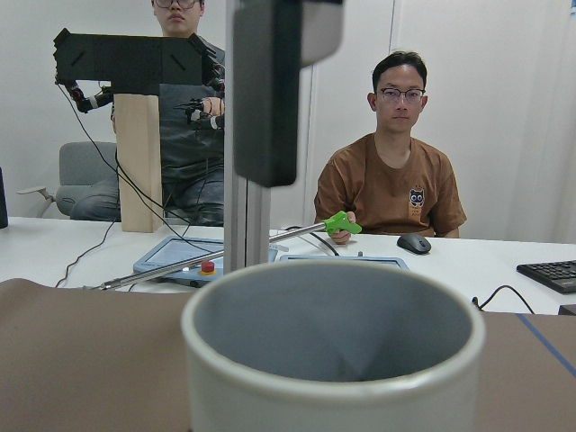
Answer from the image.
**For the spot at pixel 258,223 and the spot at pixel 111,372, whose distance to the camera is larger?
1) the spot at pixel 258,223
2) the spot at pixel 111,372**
1) the spot at pixel 258,223

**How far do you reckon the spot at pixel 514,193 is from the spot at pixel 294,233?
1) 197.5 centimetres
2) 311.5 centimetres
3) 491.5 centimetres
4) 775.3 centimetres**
1) 197.5 centimetres

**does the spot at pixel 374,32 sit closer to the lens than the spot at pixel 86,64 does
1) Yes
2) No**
2) No

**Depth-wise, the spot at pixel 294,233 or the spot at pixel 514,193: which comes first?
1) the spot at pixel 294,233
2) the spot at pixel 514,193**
1) the spot at pixel 294,233

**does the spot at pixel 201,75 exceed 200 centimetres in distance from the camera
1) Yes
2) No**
2) No

